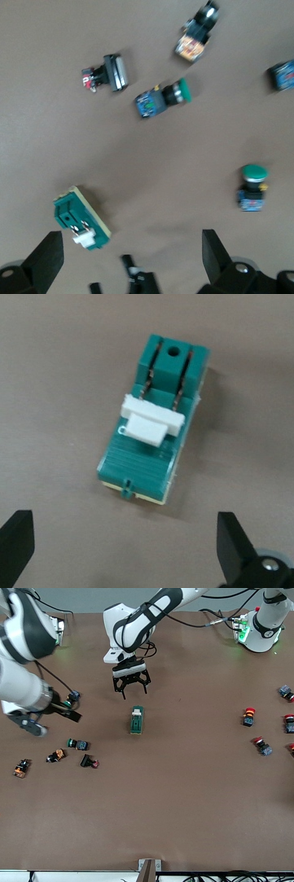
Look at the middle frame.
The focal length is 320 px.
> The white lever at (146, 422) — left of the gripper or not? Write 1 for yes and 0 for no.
0
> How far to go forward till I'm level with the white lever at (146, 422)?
Something like 0.030 meters.
